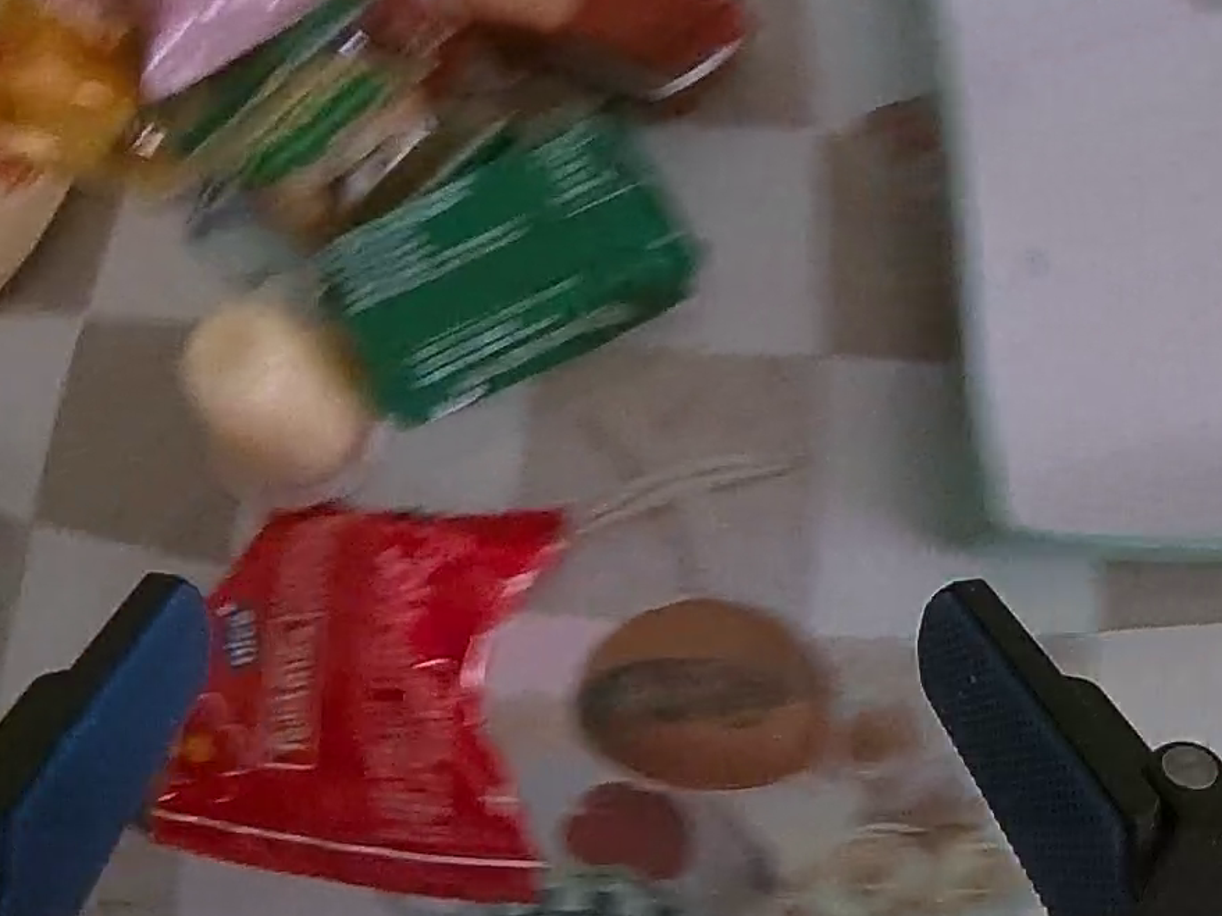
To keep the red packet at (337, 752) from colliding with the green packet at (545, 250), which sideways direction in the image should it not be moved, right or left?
right
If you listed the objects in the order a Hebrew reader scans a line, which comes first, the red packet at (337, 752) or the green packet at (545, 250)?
the green packet
